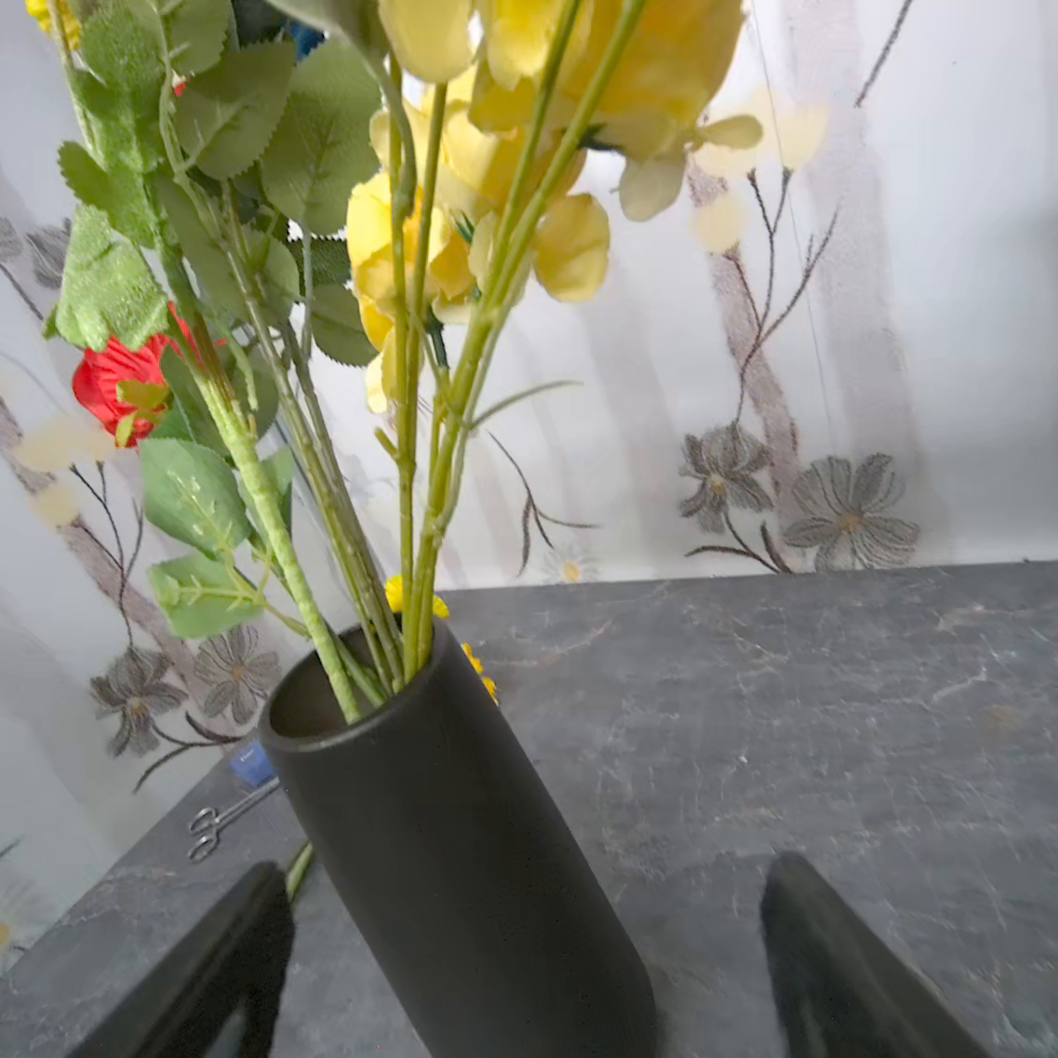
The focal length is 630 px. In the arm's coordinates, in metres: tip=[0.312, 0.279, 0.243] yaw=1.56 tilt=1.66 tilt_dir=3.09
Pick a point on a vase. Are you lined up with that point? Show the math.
Vase: at (458, 869)
Where the gripper would land if lowered straight down: below the image
Error right in the image ≈ -0.053 m
Error up in the image ≈ 0.088 m
Image right, in the arm's axes = (cos(yaw), sin(yaw)) = (cos(1.56), sin(1.56)) = (0.011, 1.000)
Image up, in the arm's axes = (-sin(yaw), cos(yaw)) = (-1.000, 0.011)
Move = error right × image right + error up × image up = -0.053 × (0.011, 1.000) + 0.088 × (-1.000, 0.011) = (-0.089, -0.052) m
New position = tip + move = (0.312, 0.279) + (-0.089, -0.052) = (0.223, 0.227) m
Length of the move = √((-0.089)² + (-0.052)²) = 0.103 m
Lined up (within 0.02 m)? 0.103 ≥ 0.02, so no
